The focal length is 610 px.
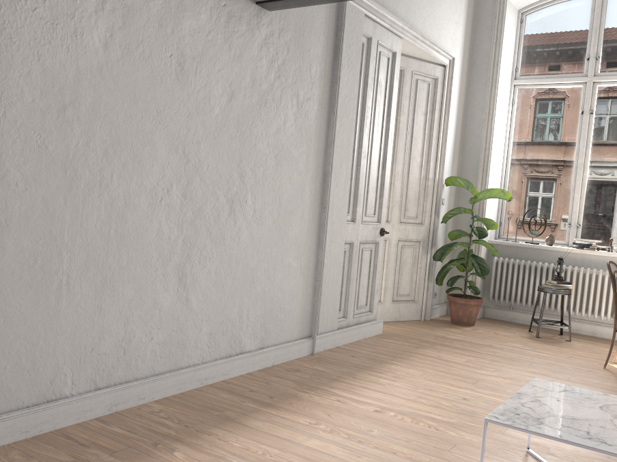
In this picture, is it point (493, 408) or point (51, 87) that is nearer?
point (51, 87)

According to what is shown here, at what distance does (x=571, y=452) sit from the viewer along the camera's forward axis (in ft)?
10.5

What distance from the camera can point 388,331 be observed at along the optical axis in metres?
5.98

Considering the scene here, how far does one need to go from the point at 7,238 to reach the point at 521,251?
231 inches

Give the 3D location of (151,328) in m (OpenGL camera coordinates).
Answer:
(-0.89, -0.56, -3.43)

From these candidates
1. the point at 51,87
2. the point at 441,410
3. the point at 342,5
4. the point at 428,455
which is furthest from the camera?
the point at 342,5

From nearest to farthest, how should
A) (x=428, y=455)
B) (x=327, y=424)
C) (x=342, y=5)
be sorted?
(x=428, y=455), (x=327, y=424), (x=342, y=5)

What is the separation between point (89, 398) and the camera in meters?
3.08

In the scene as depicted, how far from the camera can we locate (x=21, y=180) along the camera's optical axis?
2711 millimetres

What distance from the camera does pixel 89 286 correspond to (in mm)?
3062

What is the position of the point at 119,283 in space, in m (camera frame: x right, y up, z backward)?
(-1.00, -0.28, -3.22)

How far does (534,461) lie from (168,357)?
2.08 metres

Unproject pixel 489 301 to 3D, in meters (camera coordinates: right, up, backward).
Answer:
(2.15, -0.84, -7.17)

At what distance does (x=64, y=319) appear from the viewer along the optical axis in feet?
9.70

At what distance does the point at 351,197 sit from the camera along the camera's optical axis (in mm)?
5229

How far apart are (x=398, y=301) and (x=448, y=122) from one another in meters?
2.05

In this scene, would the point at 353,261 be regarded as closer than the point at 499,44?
Yes

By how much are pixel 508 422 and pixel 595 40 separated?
5.87 m

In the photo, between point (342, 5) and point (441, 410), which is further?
point (342, 5)

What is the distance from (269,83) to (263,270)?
4.23 feet

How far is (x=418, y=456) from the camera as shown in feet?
9.79

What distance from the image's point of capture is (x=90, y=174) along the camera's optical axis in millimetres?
3004

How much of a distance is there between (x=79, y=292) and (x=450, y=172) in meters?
5.00
